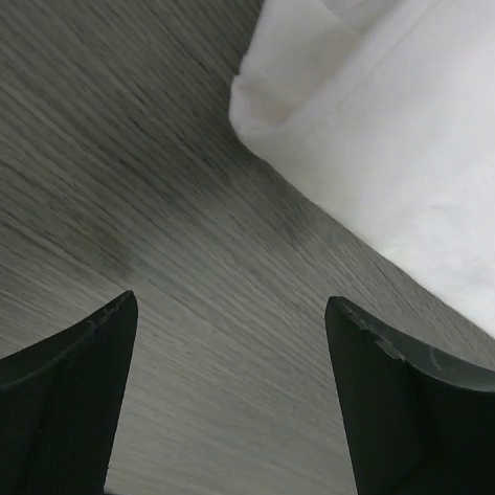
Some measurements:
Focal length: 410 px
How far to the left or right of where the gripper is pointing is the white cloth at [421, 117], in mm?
Maybe 66 millimetres to the right.
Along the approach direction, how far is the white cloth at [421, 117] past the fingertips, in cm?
That'd be 4.7 centimetres.
